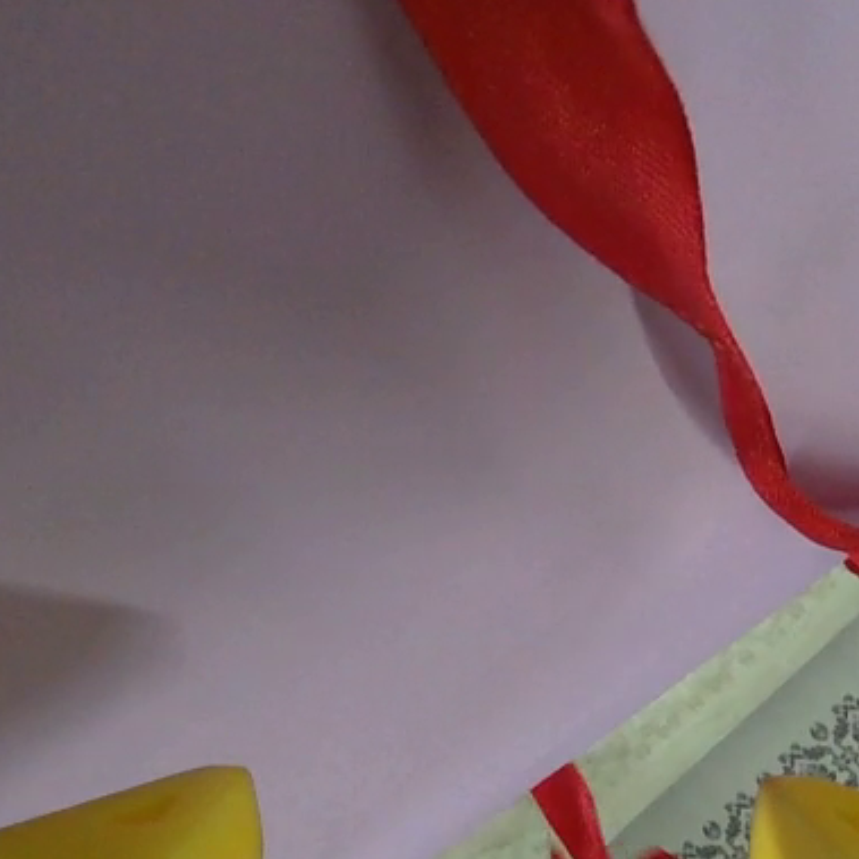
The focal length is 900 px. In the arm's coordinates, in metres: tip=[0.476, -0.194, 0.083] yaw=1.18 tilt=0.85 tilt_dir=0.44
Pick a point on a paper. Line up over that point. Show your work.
Paper: at (198, 393)
Spot straight below the gripper: (274, 527)
Error right in the image ≈ -0.001 m
Error up in the image ≈ 0.020 m
Image right, in the arm's axes = (cos(yaw), sin(yaw)) = (cos(1.18), sin(1.18)) = (0.381, 0.925)
Image up, in the arm's axes = (-sin(yaw), cos(yaw)) = (-0.925, 0.381)
Move = error right × image right + error up × image up = -0.001 × (0.381, 0.925) + 0.020 × (-0.925, 0.381) = (-0.019, 0.007) m
New position = tip + move = (0.476, -0.194) + (-0.019, 0.007) = (0.457, -0.187) m
Distance to move = √((-0.019)² + 0.007²) = 0.02025 m
Lined up already (within 0.02 m)? 0.02025 ≥ 0.02, so no
